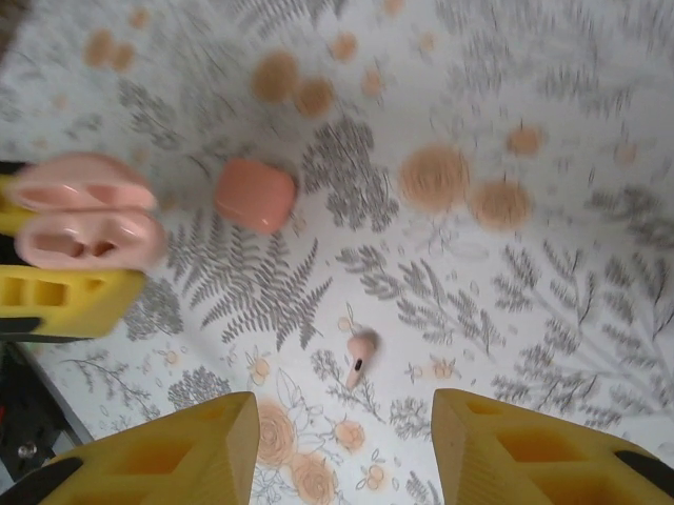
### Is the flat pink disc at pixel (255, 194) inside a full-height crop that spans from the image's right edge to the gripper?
No.

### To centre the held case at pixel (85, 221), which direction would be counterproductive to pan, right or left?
Right.

